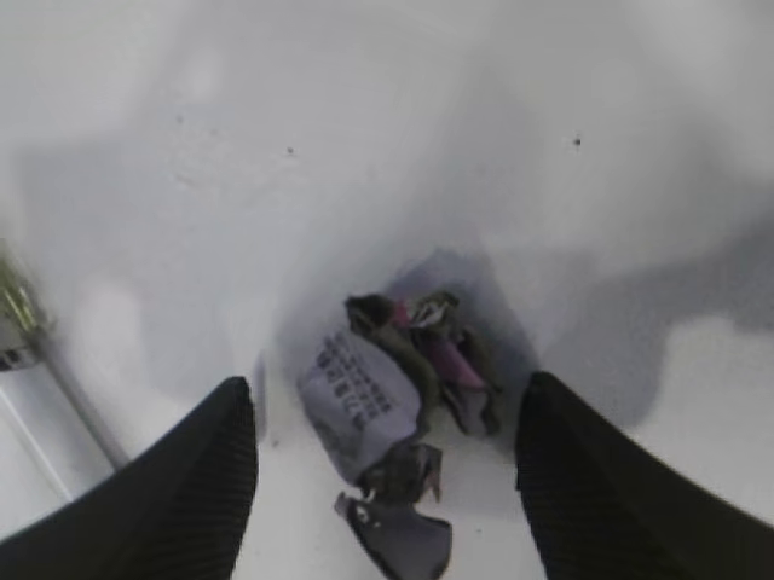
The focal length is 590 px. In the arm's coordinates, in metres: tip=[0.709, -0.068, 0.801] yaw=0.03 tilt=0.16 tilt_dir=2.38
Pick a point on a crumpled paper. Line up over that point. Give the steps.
Crumpled paper: pixel (388, 400)
Going straight down, the gripper lands at: (383, 391)
Offset right in the image ~ 0.003 m
Offset up in the image ~ 0.011 m
Image right, in the arm's axes = (cos(yaw), sin(yaw)) = (cos(0.03), sin(0.03)) = (1.000, 0.030)
Image up, in the arm's axes = (-sin(yaw), cos(yaw)) = (-0.030, 1.000)
Move = offset right * image right + offset up * image up = 0.003 * (1.000, 0.030) + 0.011 * (-0.030, 1.000) = (0.003, 0.011) m
Target = tip + move = (0.709, -0.068) + (0.003, 0.011) = (0.712, -0.057) m
Length of the move = sqrt(0.003**2 + 0.011**2) = 0.011 m
Lined up already (within 0.02 m)? 0.011 < 0.02, so yes
